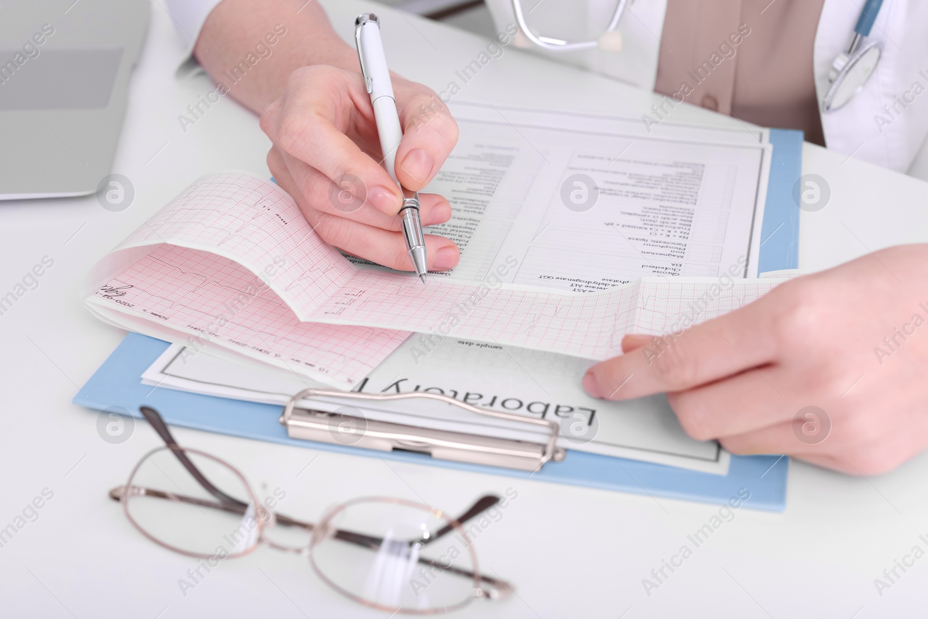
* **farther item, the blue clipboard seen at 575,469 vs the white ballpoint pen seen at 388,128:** The white ballpoint pen
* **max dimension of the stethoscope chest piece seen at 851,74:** 0.045 m
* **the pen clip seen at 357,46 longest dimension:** 0.037 m
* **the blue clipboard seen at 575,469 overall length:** 0.277 m
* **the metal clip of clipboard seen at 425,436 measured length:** 0.102 m
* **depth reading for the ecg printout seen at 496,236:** 0.435 m
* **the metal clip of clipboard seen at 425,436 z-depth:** 0.336 m
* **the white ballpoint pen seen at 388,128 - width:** 0.011 m
